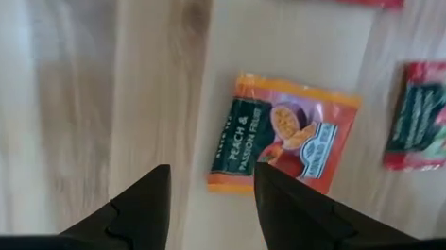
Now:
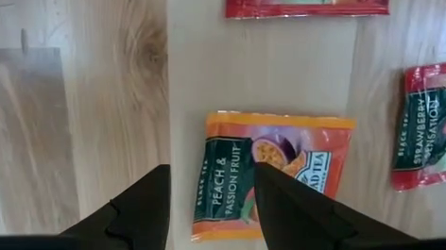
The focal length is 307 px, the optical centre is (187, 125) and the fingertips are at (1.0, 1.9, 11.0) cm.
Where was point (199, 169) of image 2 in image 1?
[223, 124]
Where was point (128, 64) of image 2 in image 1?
[176, 19]
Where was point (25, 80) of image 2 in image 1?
[83, 22]
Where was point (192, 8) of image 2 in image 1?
out of view
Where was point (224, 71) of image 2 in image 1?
[257, 38]
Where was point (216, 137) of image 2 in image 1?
[242, 97]
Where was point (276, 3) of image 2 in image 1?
out of view
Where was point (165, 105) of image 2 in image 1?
[202, 62]
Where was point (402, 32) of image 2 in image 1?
[411, 28]
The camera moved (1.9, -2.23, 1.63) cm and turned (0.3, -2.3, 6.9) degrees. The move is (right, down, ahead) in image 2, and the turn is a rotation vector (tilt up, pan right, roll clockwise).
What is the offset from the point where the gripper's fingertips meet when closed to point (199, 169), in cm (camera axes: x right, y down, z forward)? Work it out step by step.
Same point in image 1: (223, 124)
Lens distortion: small
Without the rotation = (223, 124) rotated by (-0.3, 2.3, -6.9) degrees = (235, 121)
Parallax in y = 121 - 169 = -48 px
Pixels from centre = 121 - 125 = -4 px
Depth = (focal length × move down - pixels from centre × move ahead) / parallax = (307 × (-2.23) - (-4) × 1.63) / (-48) = (-684.61 - (-6.52)) / (-48) = -678.09 / (-48) = 14.1 cm
Right of the camera = (x - centre x) × depth / focal length = (199 - 187) × 14.1 / 307 = 0.6 cm
Down from the camera = (y - centre y) × depth / focal length = (169 - 125) × 14.1 / 307 = 2.0 cm
From the fingertips = (right, down, depth) - fingertips = (0.6, 2.0, 14.1) - (1.0, 1.9, 11.0) = (-0.4, 0.1, 3.1) cm
Between the fingers? no
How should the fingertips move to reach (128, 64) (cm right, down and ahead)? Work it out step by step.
Same point in image 1: (176, 19)
Lens distortion: small
Without the rotation = (176, 19) rotated by (-0.3, 2.3, -6.9) degrees = (176, 22)
Parallax in x = 176 - 128 = 48 px
Pixels from centre = 176 - 187 = -11 px
Depth = (focal length × move right - pixels from centre × move ahead) / parallax = (307 × 1.9 - (-11) × 1.63) / 48 = (583.3 - (-17.93)) / 48 = 601.23 / 48 = 12.5 cm
Right of the camera = (x - centre x) × depth / focal length = (128 - 187) × 12.5 / 307 = -2.4 cm
Down from the camera = (y - centre y) × depth / focal length = (64 - 125) × 12.5 / 307 = -2.5 cm
From the fingertips = (right, down, depth) - fingertips = (-2.4, -2.5, 12.5) - (1.0, 1.9, 11.0) = (-3.4, -4.4, 1.5) cm
Between the fingers? no
